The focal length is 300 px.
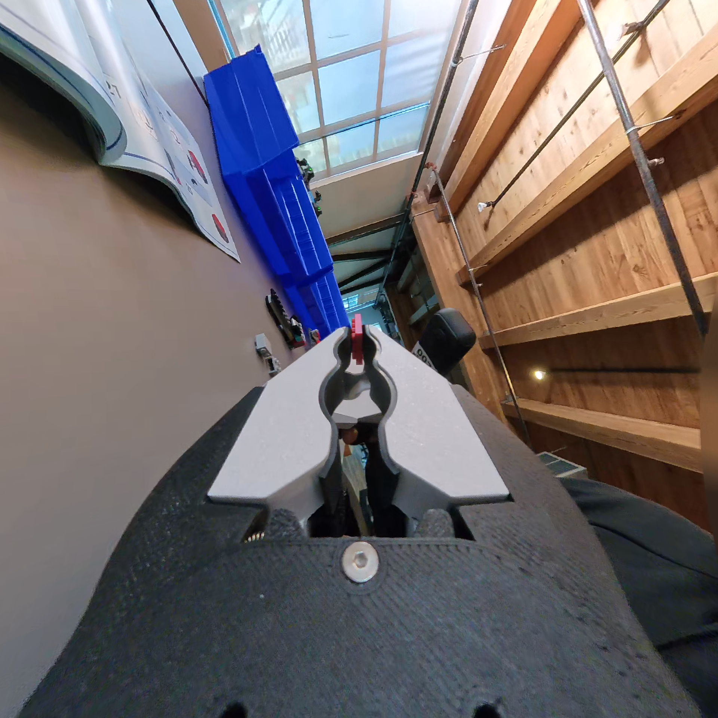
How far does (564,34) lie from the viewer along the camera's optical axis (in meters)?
2.484

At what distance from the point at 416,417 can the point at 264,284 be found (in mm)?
383

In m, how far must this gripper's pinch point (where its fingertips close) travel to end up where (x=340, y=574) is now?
0.115

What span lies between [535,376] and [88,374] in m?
5.230

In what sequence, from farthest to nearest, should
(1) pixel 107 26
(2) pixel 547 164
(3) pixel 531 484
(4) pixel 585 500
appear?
1. (2) pixel 547 164
2. (4) pixel 585 500
3. (1) pixel 107 26
4. (3) pixel 531 484

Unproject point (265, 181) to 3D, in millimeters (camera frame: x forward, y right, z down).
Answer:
(371, -115, -219)

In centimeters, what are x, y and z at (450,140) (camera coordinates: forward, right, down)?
(405.2, 123.0, -293.5)

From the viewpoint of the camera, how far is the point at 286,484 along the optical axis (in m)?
0.066

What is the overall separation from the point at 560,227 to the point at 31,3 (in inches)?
161.09

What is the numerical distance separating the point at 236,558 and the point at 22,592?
0.176 ft

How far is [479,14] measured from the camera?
270.9 centimetres

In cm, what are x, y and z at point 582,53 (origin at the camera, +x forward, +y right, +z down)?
(246.4, 183.1, -249.8)

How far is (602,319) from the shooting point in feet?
8.926

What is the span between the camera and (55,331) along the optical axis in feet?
0.296

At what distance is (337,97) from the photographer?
10.552 ft

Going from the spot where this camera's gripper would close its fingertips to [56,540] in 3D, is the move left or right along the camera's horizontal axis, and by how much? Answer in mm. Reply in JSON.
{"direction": "left", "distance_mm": 73}

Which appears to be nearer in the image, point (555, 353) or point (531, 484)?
point (531, 484)

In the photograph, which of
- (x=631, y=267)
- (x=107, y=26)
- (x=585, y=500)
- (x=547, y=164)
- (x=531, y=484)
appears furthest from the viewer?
(x=547, y=164)

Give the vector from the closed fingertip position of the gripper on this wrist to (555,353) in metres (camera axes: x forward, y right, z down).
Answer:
(3.813, 2.587, -0.060)

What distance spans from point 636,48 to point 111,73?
11.436 ft

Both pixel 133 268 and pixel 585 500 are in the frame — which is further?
pixel 585 500

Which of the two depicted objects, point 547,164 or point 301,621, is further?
point 547,164

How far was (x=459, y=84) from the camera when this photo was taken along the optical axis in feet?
11.153

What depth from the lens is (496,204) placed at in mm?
4155

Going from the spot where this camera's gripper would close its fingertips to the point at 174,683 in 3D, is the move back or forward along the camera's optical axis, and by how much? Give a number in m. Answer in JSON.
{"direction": "back", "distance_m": 0.113}

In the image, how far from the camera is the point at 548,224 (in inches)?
130.17

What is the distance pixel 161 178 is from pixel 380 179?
17.226ft
